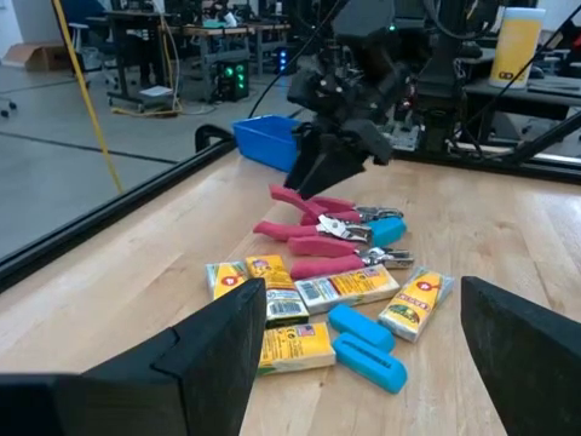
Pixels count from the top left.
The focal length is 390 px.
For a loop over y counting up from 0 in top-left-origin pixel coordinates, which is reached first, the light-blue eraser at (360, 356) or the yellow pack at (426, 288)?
the yellow pack
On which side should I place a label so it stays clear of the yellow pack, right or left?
left
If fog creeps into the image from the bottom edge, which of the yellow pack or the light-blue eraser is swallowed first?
the light-blue eraser
